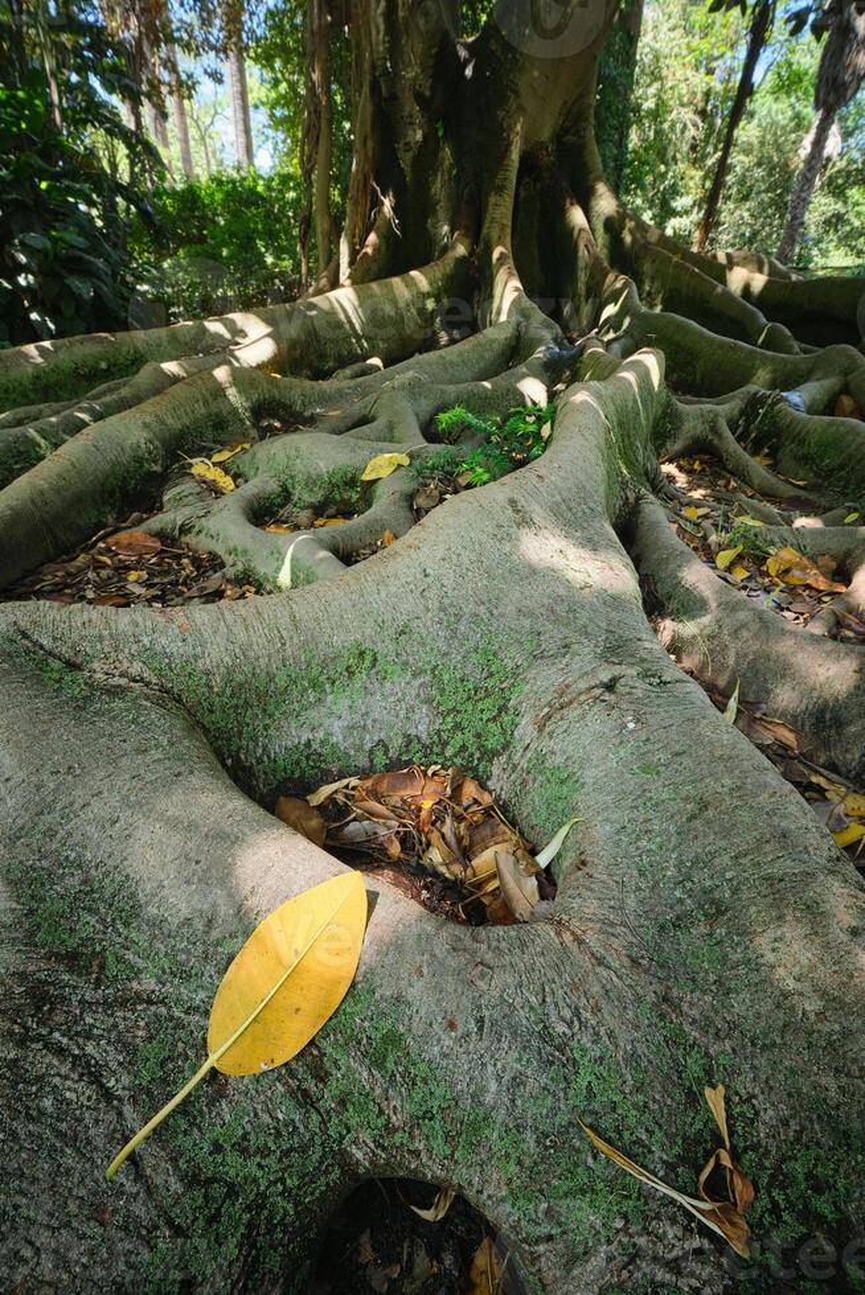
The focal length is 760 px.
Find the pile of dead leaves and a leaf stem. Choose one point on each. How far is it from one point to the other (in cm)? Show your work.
Pile of dead leaves: at (431, 839), depth ≈ 58.6 cm
Leaf stem: at (159, 1117), depth ≈ 44.7 cm
Gap in the image plane ≈ 20.6 cm
Depth gap = 58.6 − 44.7 = 13.9 cm
Total distance = √(gap in the image plane² + depth gap²) = √(20.6² + 13.9²) = 24.9 cm
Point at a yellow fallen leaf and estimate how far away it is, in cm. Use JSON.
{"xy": [281, 987], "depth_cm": 46.8}
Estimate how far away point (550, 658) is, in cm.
60.9
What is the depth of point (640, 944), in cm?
48.9
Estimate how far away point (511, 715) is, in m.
0.602
